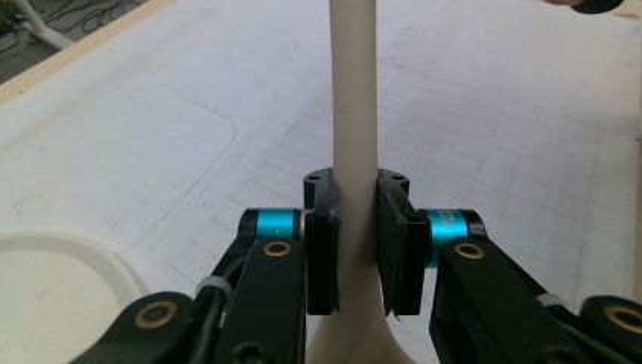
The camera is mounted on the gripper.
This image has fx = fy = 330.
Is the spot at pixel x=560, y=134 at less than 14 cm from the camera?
No.

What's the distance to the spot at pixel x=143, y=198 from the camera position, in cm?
Looks like 23.9 cm.

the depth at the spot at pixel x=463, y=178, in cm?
It's 23.9 cm away.

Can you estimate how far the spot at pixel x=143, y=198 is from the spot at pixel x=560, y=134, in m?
Estimated: 0.325 m.

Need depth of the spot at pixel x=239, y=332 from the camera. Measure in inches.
It's about 1.9 in away.

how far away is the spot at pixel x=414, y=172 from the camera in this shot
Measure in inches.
9.6 in.

